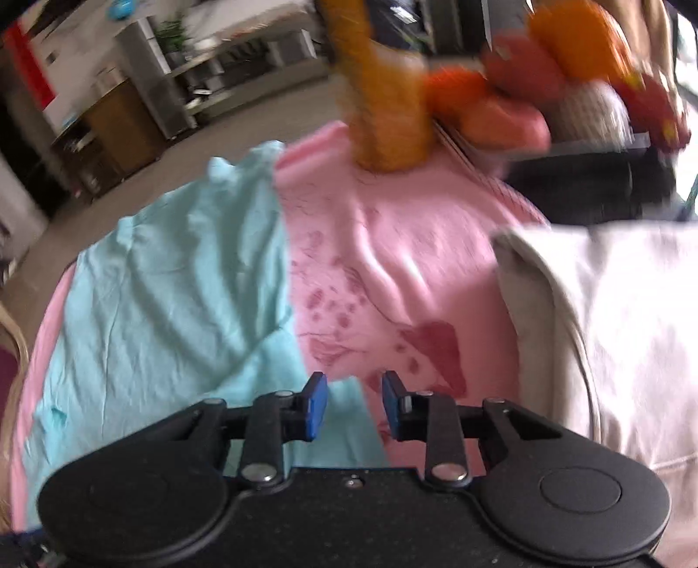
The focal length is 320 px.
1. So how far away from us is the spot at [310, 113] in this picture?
144 cm
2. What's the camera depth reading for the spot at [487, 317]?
20 cm
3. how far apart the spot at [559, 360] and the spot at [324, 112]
161 cm
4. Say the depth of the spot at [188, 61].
143 cm
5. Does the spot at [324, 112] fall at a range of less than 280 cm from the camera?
yes
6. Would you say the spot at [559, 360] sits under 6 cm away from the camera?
no
